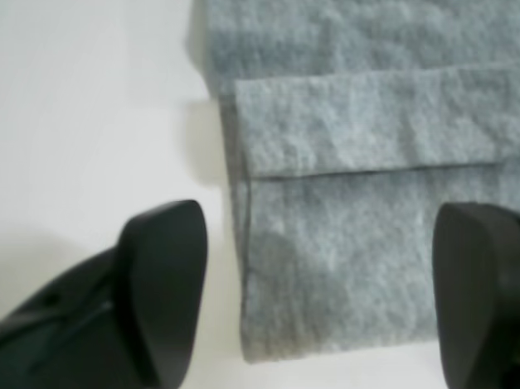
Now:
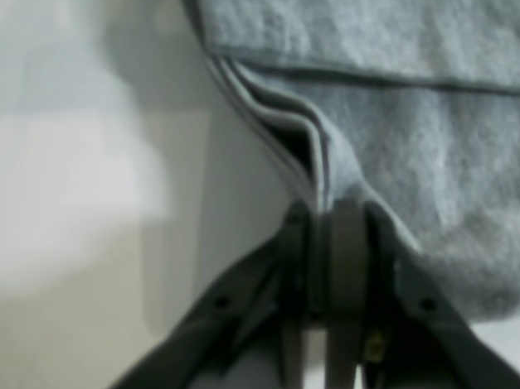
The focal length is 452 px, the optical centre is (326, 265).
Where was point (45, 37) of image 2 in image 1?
[145, 177]
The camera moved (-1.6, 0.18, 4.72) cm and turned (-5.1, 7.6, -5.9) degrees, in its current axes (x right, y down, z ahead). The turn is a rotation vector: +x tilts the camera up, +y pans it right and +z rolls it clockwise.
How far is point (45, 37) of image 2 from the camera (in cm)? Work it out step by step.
In image 1: (145, 177)
Lens distortion: small
With the camera's turn undone = (145, 177) rotated by (5.1, -7.6, 5.9) degrees = (79, 104)
Parallax in y = 104 - 37 = 67 px
Pixels from centre = 104 - 265 = -161 px
Depth = (focal length * move down - pixels from centre * move ahead) / parallax = (452 * 0.18 - (-161) * 4.72) / 67 = (81.36 - (-759.92)) / 67 = 841.28 / 67 = 12.6 cm
